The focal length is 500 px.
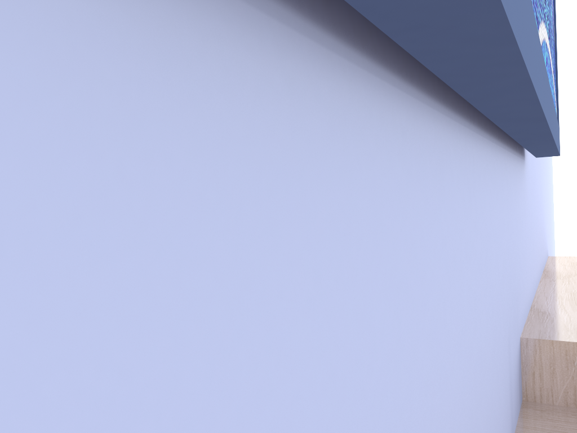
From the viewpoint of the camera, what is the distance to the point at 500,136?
768mm

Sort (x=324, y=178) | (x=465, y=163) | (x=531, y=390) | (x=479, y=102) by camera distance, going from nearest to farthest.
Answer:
(x=324, y=178), (x=479, y=102), (x=465, y=163), (x=531, y=390)

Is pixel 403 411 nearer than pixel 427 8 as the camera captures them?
No

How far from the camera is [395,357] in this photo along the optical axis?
0.30 metres

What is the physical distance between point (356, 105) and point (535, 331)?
912mm

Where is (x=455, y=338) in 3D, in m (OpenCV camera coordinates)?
(0.15, 0.11, 0.44)

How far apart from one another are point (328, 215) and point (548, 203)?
7.54ft

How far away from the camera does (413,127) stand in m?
0.34

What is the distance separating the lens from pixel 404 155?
322 millimetres

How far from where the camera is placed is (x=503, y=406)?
28.2 inches

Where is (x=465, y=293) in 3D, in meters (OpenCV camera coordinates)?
(0.17, 0.08, 0.49)

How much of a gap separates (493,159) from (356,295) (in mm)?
521

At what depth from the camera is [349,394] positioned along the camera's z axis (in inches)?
9.2

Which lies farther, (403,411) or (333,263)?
(403,411)

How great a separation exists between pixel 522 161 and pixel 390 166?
0.93m

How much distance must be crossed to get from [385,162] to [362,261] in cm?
7

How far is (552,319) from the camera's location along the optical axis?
42.3 inches

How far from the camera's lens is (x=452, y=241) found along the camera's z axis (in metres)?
0.45

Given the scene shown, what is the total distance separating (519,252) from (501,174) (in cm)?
29

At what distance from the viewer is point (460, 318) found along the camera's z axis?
466 millimetres

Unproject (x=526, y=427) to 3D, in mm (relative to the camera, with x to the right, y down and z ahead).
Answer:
(405, 358, 850)

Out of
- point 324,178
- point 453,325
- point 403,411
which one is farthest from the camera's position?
point 453,325

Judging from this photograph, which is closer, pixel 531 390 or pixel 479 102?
pixel 479 102
